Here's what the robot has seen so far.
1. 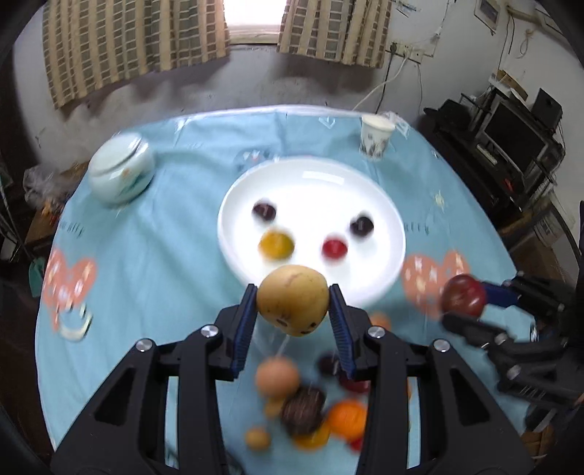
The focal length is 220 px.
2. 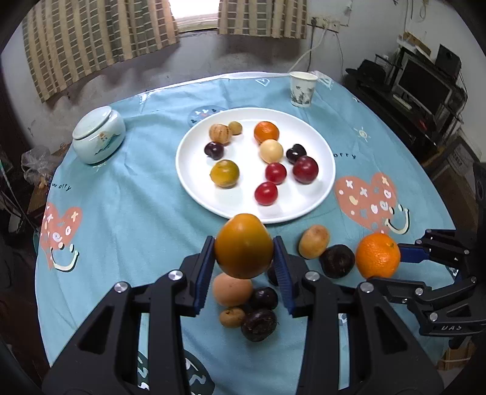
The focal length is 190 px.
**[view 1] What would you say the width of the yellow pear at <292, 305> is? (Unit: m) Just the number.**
0.036

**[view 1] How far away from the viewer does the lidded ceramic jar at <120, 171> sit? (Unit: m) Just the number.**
0.267

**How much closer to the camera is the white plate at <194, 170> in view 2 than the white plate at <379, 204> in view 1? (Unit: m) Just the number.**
0.048

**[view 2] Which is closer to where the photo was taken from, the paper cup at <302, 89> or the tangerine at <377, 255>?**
tangerine

